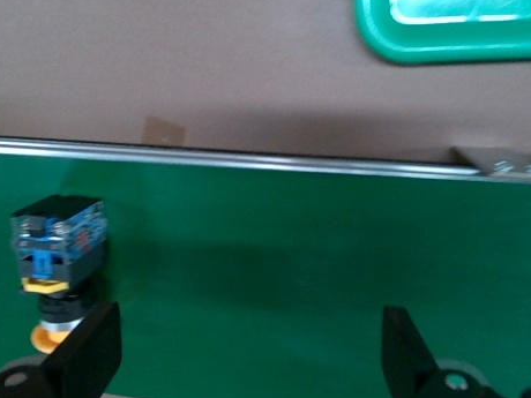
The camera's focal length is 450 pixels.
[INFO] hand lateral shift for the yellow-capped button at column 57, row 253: 10 centimetres to the left
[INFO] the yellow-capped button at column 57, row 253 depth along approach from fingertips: 5 centimetres
